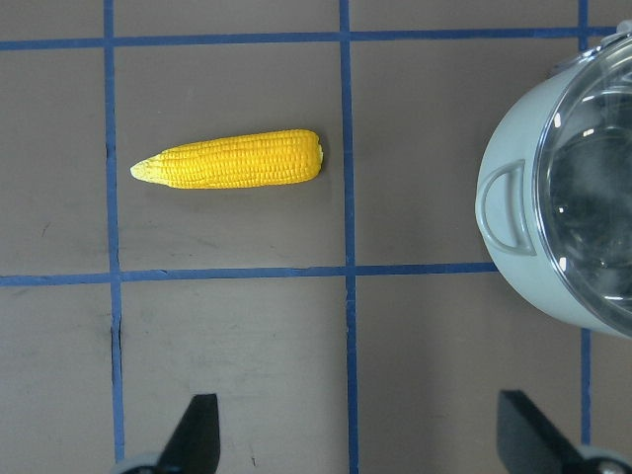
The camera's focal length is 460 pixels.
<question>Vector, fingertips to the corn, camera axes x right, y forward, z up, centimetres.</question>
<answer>(-4.2, 25.8, 13.1)</answer>
